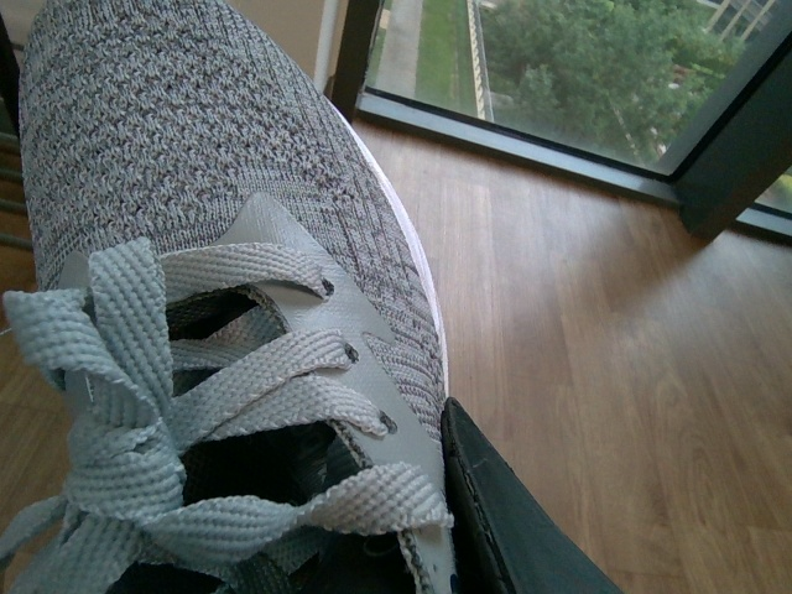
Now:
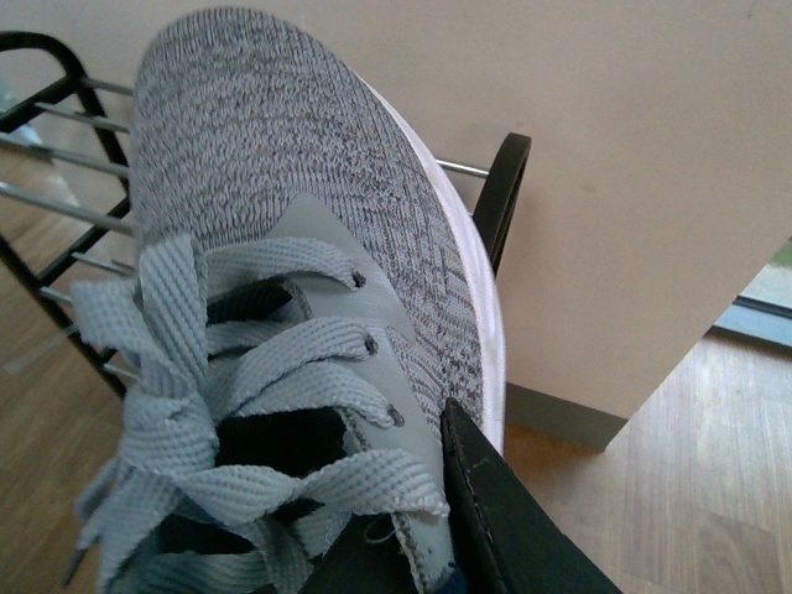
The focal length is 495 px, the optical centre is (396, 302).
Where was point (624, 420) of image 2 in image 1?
hidden
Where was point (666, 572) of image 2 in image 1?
hidden
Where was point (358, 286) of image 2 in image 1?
moved
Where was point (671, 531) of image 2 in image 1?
hidden
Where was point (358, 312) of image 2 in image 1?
moved
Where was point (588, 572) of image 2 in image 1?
on the gripper
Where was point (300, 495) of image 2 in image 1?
on the gripper
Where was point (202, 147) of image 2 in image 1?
moved
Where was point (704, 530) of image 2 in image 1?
hidden
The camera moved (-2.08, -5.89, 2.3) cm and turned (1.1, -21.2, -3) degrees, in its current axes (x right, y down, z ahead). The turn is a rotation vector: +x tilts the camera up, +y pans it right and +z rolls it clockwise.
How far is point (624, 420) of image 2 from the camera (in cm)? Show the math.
Same point in image 1: hidden, so can't triangulate
Estimated depth: about 70.3 cm
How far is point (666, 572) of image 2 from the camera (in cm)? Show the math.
Same point in image 1: hidden, so can't triangulate
Estimated depth: about 70.0 cm
